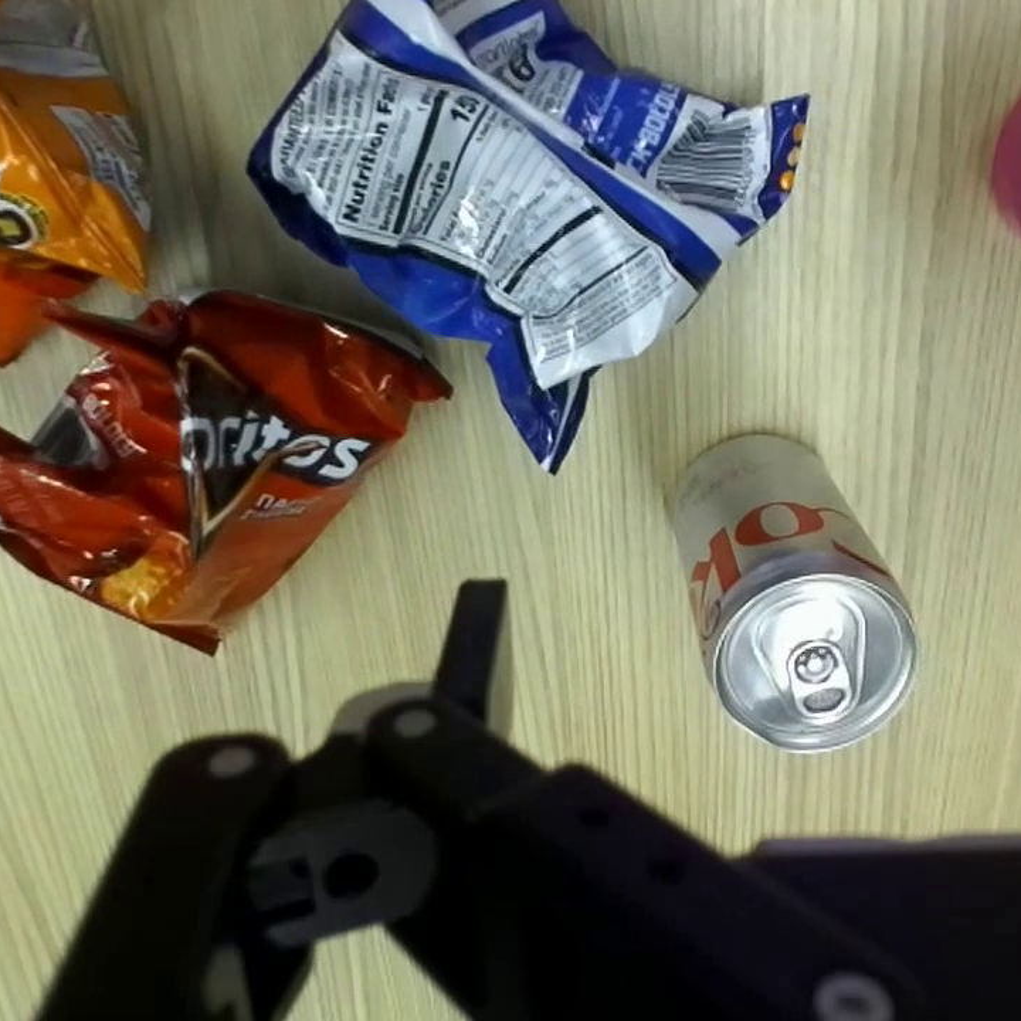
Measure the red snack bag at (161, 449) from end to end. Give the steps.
Physical span ≈ 11.1 cm
Edges: (44, 578), (291, 308)
Apparent span = √((291 − 44)² + (578 − 308)²) = 366 px
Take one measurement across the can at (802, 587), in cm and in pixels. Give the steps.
Physical span ≈ 5.2 cm
Edges: (695, 623), (882, 561)
Apparent span = √((882 − 695)² + (623 − 561)²) = 197 px
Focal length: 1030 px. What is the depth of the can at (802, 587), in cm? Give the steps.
Depth = focal length × physical span / apparent span = 1030 × 5.2 / 197 = 27.2 cm
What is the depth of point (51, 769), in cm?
40.6
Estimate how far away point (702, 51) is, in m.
0.306
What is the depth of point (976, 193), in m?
0.324
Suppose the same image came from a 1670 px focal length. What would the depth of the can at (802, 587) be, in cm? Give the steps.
Depth = focal length × physical span / apparent span = 1670 × 5.2 / 197 = 44.1 cm
